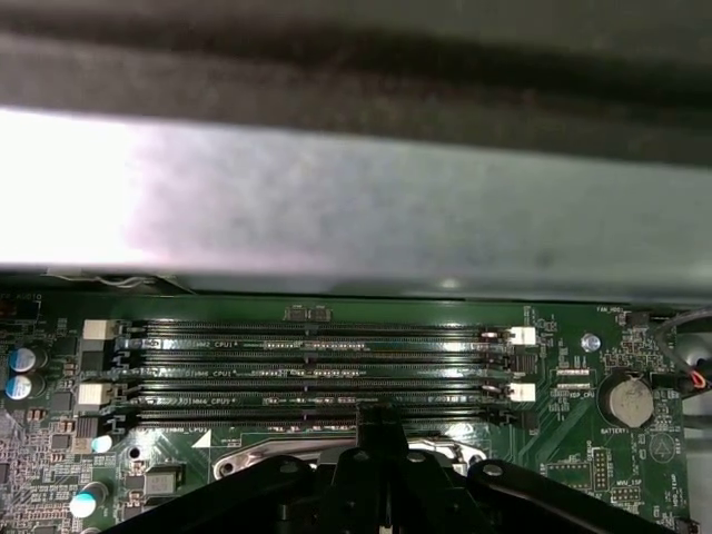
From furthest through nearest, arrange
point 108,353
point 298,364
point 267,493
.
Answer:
1. point 298,364
2. point 108,353
3. point 267,493

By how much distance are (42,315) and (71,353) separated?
17 millimetres

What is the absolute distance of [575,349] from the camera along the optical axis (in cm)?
18.6

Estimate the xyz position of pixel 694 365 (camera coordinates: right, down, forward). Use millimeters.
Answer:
(163, 43, 208)

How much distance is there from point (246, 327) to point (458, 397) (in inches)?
3.42

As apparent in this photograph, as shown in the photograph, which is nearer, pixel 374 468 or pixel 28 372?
pixel 374 468

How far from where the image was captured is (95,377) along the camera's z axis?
15.1cm

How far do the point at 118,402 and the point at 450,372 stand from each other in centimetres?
12.0

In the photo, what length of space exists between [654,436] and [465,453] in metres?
0.087

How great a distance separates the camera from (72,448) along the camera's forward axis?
0.500ft

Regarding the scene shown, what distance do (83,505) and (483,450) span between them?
0.144 metres

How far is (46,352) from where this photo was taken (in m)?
0.155

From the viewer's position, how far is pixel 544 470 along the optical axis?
0.178 metres

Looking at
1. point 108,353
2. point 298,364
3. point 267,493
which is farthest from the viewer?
point 298,364

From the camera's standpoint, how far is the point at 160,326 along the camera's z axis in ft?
0.527

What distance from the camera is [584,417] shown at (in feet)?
0.601

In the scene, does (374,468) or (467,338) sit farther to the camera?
(467,338)

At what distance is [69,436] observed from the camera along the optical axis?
0.154 metres

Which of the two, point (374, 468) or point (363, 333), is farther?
point (363, 333)

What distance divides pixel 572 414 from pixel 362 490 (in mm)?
125

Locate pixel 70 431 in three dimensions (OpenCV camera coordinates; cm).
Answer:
(-9.9, 5.5, 15.3)

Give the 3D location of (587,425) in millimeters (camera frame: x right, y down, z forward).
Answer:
(98, 63, 183)

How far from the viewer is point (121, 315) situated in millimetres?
160
